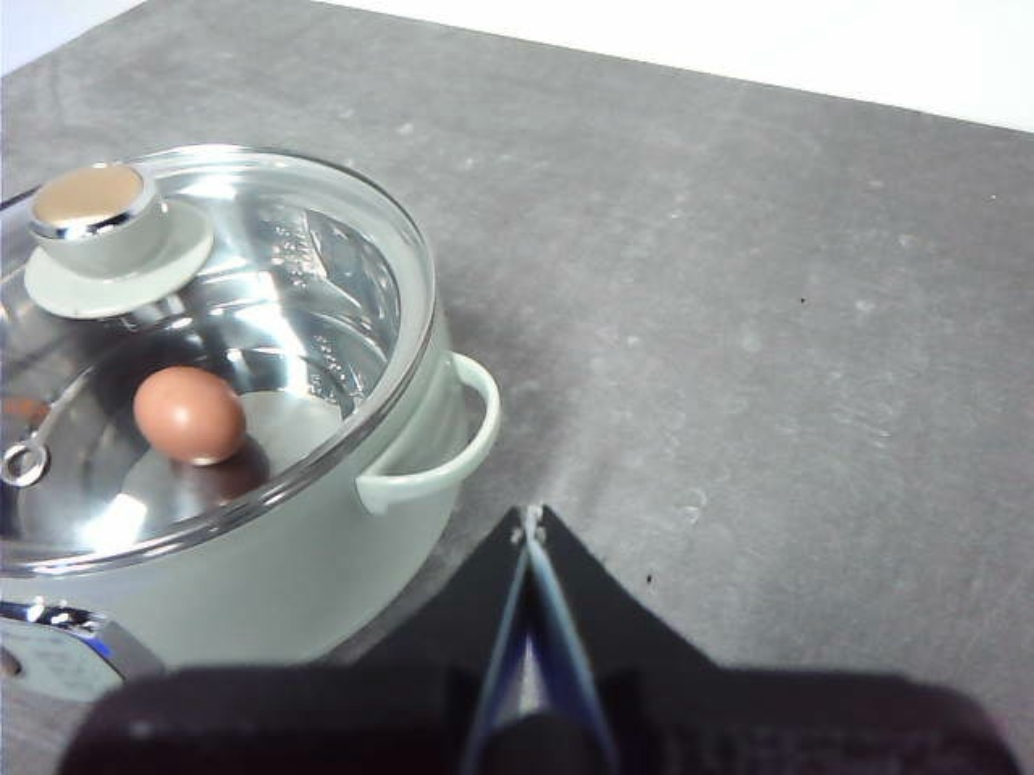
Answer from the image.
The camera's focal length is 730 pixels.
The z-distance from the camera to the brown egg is 0.340 m.
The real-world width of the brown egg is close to 0.049 m.
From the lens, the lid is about 0.393 m away.
